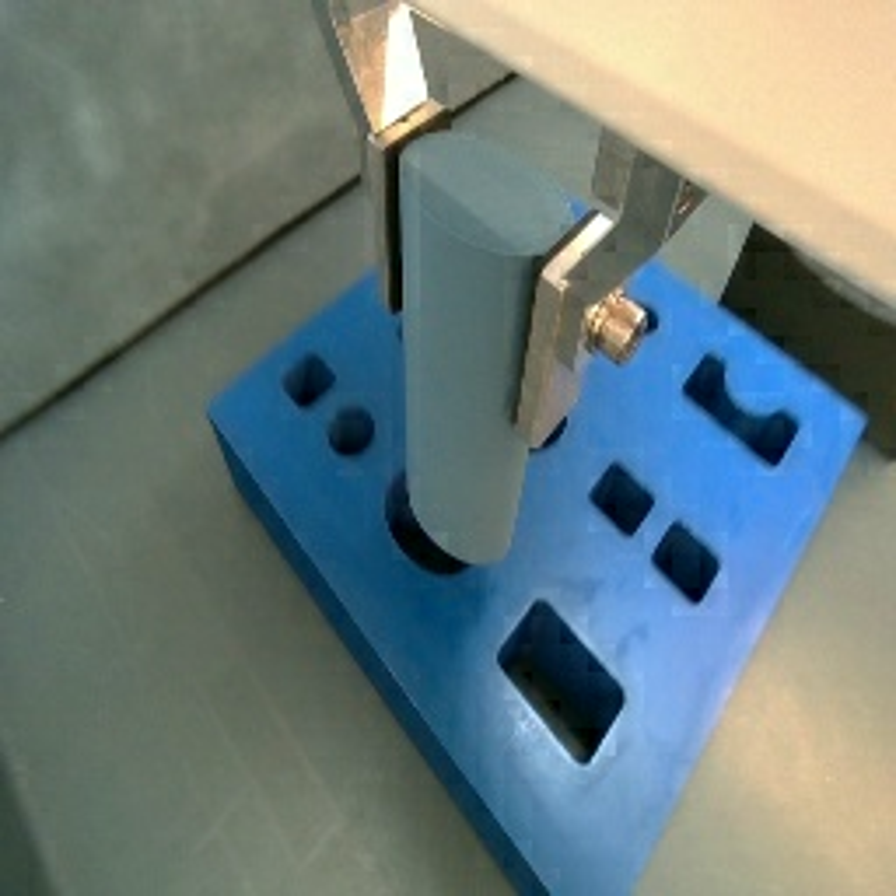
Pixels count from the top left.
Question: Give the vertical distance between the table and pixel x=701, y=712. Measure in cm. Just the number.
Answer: 4.9

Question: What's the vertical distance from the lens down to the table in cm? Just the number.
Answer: 25.2

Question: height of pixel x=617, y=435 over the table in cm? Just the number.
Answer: 4.9

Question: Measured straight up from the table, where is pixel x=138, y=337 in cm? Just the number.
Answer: 0.0

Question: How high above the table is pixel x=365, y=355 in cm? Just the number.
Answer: 4.9

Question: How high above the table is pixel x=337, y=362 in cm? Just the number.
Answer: 4.9

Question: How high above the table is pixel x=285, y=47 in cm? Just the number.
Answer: 6.7

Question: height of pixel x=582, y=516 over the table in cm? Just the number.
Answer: 4.9

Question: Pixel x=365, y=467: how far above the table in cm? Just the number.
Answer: 4.8

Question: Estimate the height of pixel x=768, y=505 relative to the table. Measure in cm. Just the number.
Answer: 4.9

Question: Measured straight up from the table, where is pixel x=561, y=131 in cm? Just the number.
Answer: 0.0

